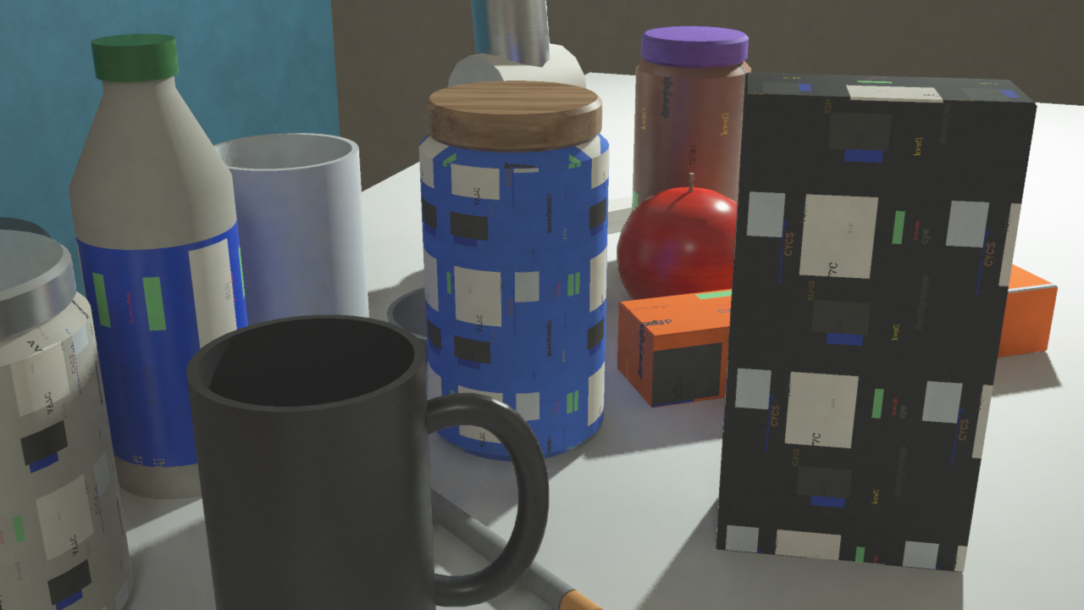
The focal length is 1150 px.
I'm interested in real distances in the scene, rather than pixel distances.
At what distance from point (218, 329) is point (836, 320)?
0.776 feet

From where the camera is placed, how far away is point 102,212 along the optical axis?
16.77 inches

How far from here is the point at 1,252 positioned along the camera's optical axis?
362mm

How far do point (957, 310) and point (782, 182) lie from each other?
0.073 meters

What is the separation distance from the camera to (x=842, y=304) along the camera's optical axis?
15.40 inches

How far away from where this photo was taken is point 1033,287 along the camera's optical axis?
1.930 feet

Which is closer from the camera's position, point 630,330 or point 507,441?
point 507,441

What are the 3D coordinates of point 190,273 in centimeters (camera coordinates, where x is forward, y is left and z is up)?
(44.0, 13.4, 1.2)

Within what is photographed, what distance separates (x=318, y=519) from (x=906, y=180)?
0.696 feet

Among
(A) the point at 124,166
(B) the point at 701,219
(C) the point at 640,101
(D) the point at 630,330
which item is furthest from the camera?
(C) the point at 640,101

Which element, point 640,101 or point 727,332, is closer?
point 727,332

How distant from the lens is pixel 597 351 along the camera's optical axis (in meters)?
0.496

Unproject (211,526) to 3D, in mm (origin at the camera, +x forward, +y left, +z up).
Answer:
(331, 95, -64)

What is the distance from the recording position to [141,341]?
44.3 cm

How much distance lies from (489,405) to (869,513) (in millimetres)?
161

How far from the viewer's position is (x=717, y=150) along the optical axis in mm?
673

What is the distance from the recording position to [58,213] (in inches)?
42.17
